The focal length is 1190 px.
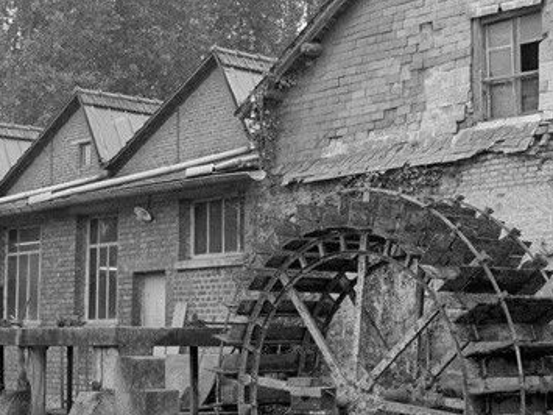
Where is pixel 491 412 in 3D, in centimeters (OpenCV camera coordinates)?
(171, 163, 935)

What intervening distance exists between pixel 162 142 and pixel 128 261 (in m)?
3.54

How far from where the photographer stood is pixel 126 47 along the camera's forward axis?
104ft

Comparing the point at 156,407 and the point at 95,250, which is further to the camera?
the point at 95,250

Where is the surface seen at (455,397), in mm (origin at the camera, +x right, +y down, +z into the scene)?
(1514, 1600, 9955)

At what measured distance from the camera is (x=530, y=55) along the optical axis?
11.1m

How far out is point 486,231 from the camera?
32.1 feet

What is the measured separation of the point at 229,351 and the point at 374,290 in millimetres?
1661

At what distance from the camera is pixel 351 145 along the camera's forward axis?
12.4 m

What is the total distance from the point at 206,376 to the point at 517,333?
4.19 m

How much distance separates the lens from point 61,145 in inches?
855

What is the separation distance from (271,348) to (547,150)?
130 inches

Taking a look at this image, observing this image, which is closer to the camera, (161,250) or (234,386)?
(234,386)

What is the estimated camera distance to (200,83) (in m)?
19.0

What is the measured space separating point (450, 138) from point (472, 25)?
1.10 meters

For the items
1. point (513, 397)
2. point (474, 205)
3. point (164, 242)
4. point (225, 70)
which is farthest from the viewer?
point (225, 70)

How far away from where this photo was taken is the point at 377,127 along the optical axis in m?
12.2

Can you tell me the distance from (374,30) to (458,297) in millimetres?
4048

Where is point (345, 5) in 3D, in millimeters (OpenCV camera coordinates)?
(729, -2141, 12615)

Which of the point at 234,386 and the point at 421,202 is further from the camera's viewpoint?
the point at 234,386

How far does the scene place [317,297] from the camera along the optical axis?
11948 mm

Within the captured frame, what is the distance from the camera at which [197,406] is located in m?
11.5

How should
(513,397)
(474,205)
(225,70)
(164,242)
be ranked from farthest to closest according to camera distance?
(225,70)
(164,242)
(474,205)
(513,397)
